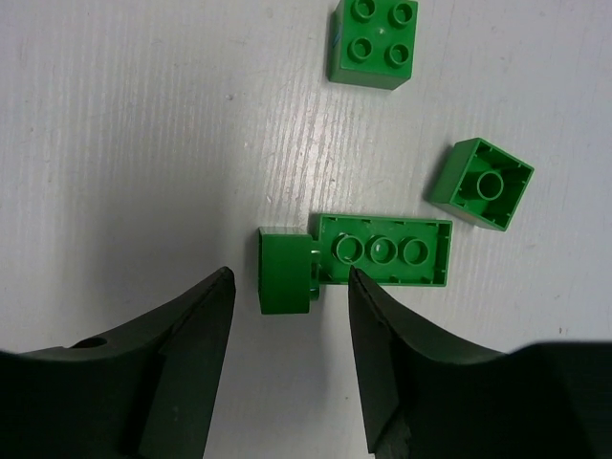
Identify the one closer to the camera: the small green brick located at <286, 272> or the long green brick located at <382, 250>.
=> The small green brick.
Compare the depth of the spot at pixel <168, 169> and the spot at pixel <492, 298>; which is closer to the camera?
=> The spot at pixel <168, 169>.
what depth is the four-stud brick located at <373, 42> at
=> 6.0in.
